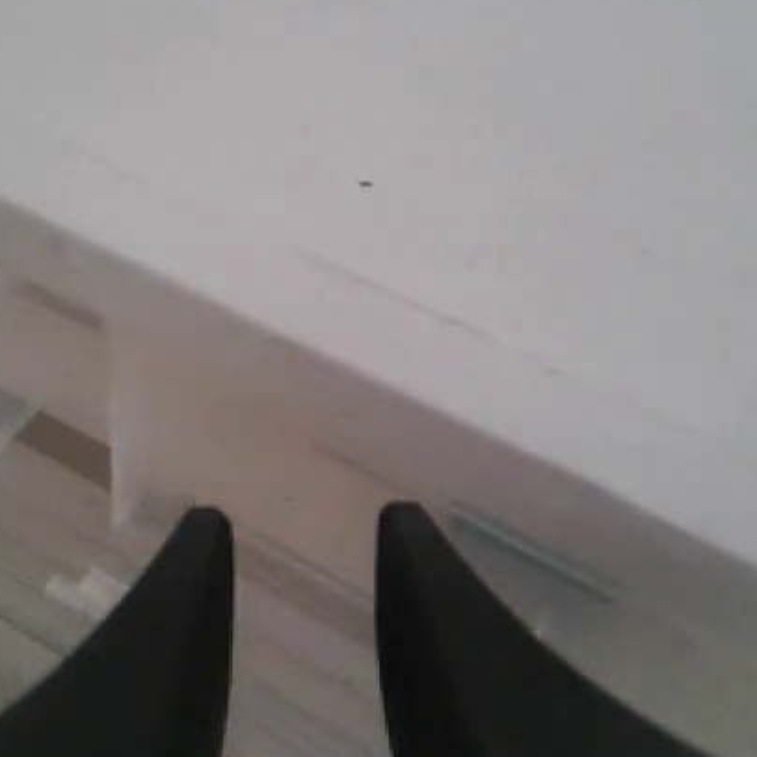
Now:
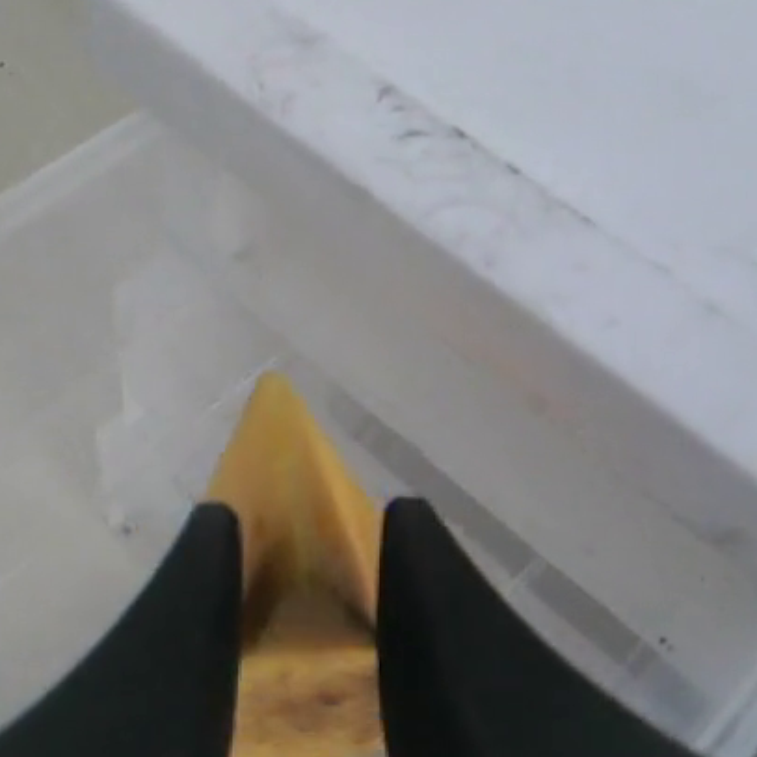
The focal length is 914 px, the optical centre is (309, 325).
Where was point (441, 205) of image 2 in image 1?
out of view
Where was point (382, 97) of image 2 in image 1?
out of view
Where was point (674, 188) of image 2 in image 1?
out of view
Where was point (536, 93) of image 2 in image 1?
out of view
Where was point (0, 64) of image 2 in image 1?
out of view
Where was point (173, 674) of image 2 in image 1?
on the gripper
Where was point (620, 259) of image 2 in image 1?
out of view
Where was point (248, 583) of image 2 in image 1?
on the gripper
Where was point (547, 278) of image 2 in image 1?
out of view
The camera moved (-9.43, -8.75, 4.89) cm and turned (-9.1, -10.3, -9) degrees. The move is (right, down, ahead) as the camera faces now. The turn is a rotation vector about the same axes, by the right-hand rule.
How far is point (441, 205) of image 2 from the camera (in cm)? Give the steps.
In image 1: out of view, so can't triangulate
Depth ≈ 13.1 cm
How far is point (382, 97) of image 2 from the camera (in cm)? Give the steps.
In image 1: out of view, so can't triangulate
Depth ≈ 14.1 cm
